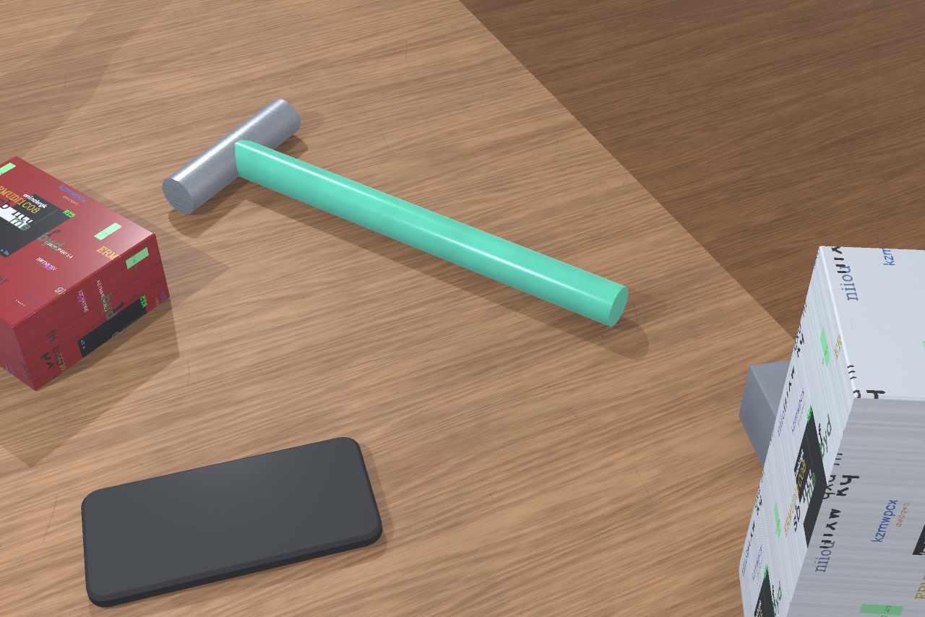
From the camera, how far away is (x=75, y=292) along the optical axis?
2.123 feet

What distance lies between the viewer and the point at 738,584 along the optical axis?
0.558m

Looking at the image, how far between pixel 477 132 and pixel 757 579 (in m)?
0.420

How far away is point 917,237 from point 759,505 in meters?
1.799

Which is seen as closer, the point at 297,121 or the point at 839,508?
the point at 839,508

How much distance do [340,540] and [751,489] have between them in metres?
0.208

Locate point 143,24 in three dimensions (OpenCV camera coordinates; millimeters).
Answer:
(-257, -229, 957)

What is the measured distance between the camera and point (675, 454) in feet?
2.026

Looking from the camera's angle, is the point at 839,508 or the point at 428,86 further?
the point at 428,86

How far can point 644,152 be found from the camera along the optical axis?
236.9cm

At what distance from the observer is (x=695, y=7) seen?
9.200 feet

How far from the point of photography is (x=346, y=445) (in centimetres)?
61.3

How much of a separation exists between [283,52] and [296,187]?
0.666 feet

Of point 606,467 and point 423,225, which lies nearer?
point 606,467

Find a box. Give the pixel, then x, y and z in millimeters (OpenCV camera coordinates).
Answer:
(66, 274), at (-217, -19, 652)

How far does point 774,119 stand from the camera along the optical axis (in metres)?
2.451

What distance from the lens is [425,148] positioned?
0.824m

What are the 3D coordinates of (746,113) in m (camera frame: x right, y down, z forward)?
(0.592, -0.407, 2.470)
